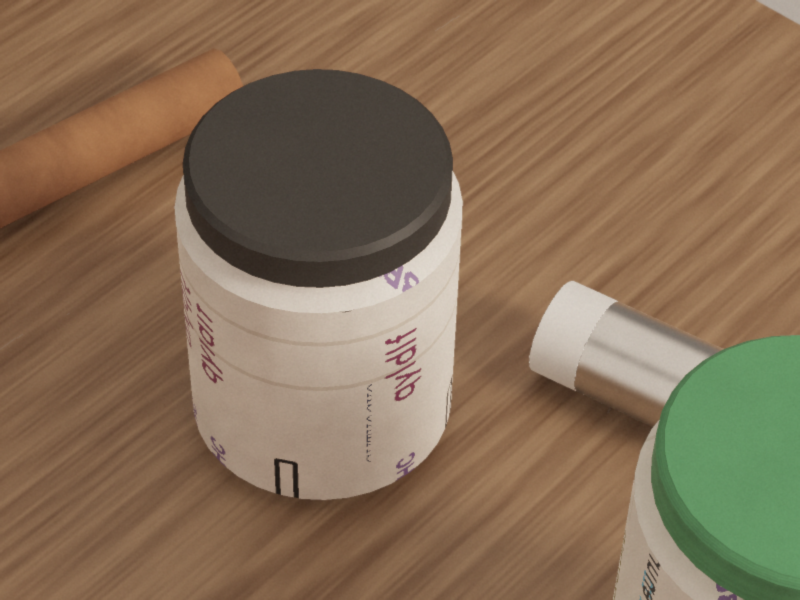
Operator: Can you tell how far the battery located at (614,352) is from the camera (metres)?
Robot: The battery located at (614,352) sits about 0.664 metres away.
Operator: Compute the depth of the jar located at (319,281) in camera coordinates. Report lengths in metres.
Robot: I'd estimate 0.579 metres.
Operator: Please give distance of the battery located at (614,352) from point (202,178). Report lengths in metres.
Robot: About 0.155 metres.
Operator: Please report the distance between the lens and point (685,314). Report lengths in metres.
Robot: It's 0.715 metres away.
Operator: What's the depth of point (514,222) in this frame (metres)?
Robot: That's 0.742 metres.
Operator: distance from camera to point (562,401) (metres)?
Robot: Looks like 0.689 metres.
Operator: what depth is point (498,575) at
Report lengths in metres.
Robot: Its depth is about 0.643 metres.
